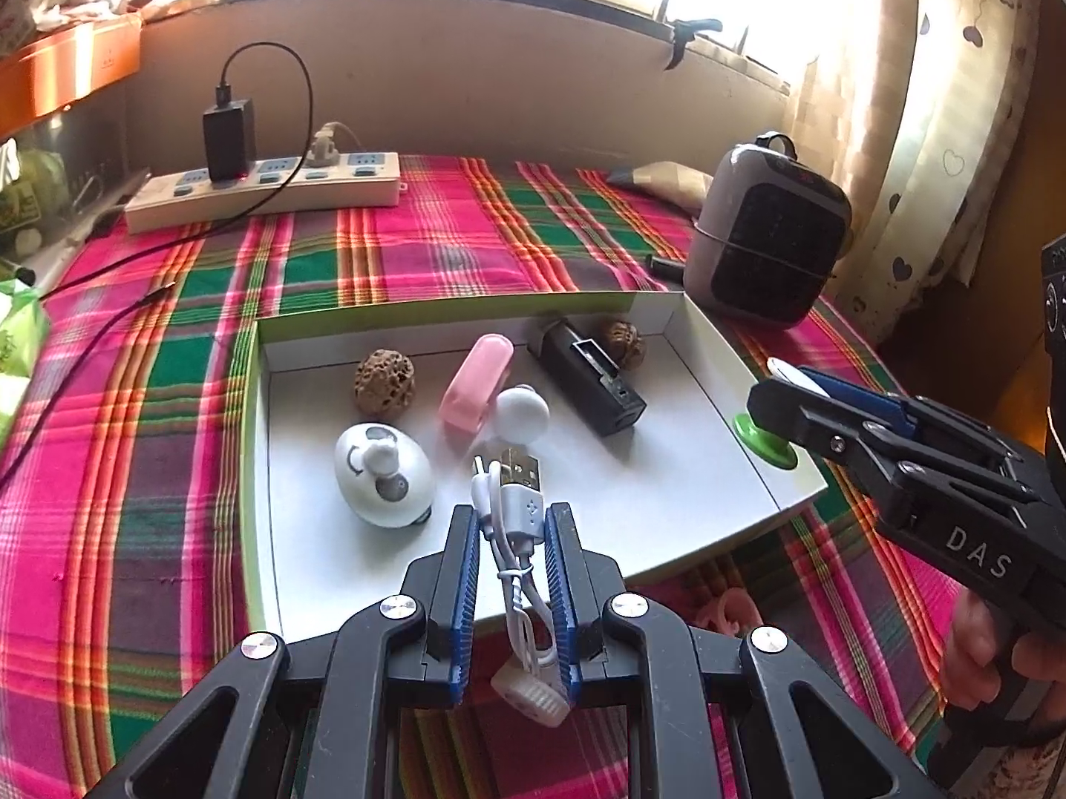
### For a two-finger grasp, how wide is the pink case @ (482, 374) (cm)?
2.0 centimetres.

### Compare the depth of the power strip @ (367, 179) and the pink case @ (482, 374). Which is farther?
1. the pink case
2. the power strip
2

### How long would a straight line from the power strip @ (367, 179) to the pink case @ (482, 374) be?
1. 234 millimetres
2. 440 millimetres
1

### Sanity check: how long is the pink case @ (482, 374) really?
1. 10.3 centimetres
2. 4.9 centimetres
2

